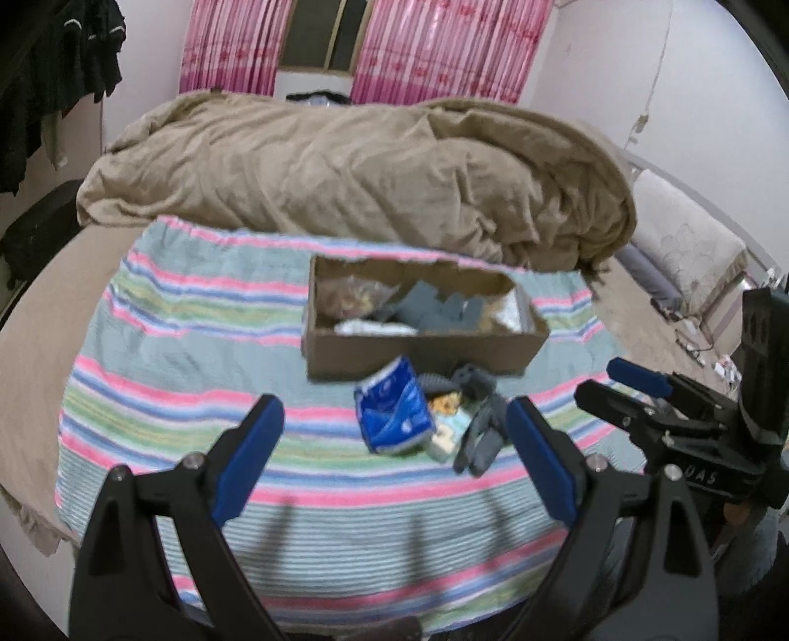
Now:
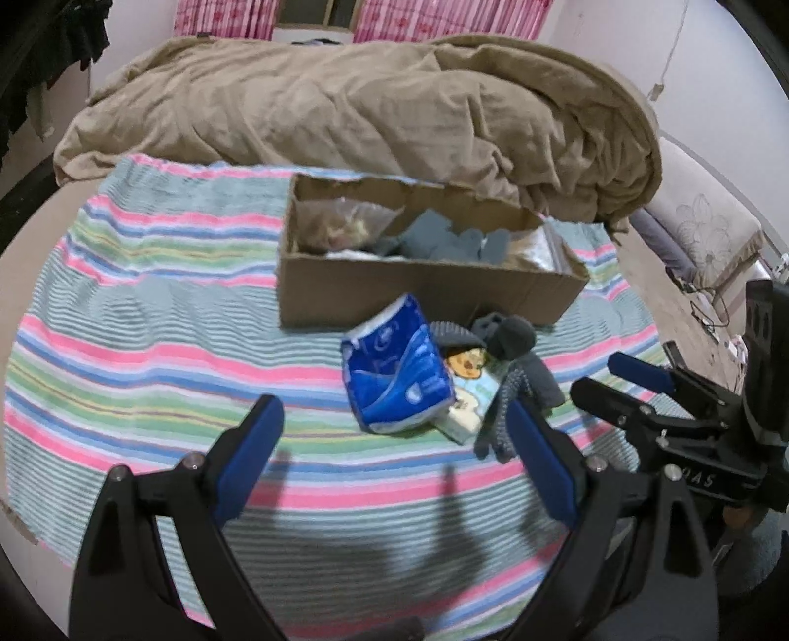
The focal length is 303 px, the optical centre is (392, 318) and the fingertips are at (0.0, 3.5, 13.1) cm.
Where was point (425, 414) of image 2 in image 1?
[415, 439]
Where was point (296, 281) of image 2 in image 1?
[321, 348]
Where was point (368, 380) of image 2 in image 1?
[375, 417]
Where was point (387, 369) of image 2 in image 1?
[388, 409]
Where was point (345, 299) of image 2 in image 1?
[357, 359]
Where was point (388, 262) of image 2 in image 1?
[388, 334]
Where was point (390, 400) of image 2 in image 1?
[391, 430]
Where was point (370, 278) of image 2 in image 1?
[374, 345]
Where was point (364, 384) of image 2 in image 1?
[372, 419]
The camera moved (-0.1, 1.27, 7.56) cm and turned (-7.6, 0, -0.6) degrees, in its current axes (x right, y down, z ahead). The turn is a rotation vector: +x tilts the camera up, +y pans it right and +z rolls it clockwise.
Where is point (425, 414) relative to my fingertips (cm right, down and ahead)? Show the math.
Match in image 1: (415, 439)
Lens distortion: too large to triangulate
Estimated depth ≈ 15.7 cm
Right of the camera ≈ 1.8 cm
Down from the camera ≈ 5.2 cm
Offset = (right, down, depth) − fingertips = (1.8, 5.2, 15.7) − (0.0, 3.5, 13.1) = (1.8, 1.7, 2.6) cm
If I closed now, would that point be between the fingertips? no
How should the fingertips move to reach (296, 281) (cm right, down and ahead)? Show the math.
Match in image 1: (321, 348)
Lens distortion: too large to triangulate
Estimated depth ≈ 17.4 cm
Right of the camera ≈ -5.7 cm
Down from the camera ≈ -2.2 cm
Offset = (right, down, depth) − fingertips = (-5.7, -2.2, 17.4) − (0.0, 3.5, 13.1) = (-5.7, -5.7, 4.3) cm
If I closed now, would that point be between the fingertips? no
